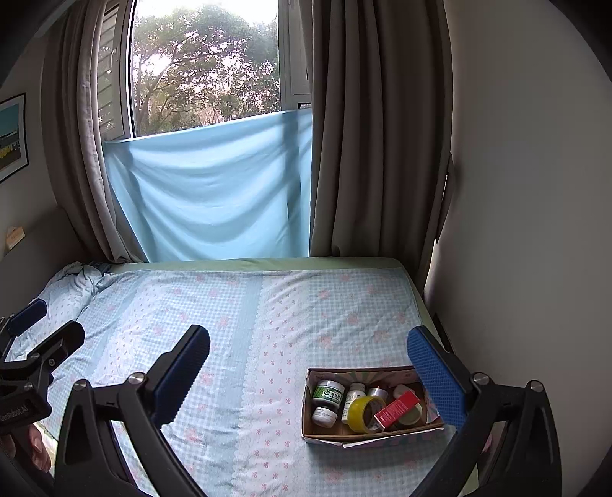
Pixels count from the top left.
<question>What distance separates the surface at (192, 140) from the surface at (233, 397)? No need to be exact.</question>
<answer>109 cm</answer>
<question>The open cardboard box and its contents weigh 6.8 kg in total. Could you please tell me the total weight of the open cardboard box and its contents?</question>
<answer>6.8 kg</answer>
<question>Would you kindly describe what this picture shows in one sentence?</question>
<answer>A bedroom with a patterned bed beneath a partly covered window, an open cardboard box of assorted items on the bed, and black gripper fingers in the foreground.</answer>
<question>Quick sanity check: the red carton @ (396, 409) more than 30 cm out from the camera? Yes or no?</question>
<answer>yes</answer>
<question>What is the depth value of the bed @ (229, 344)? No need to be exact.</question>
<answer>68 cm</answer>
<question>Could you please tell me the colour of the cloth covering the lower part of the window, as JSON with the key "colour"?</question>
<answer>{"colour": "light blue"}</answer>
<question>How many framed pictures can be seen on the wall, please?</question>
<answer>One framed picture</answer>
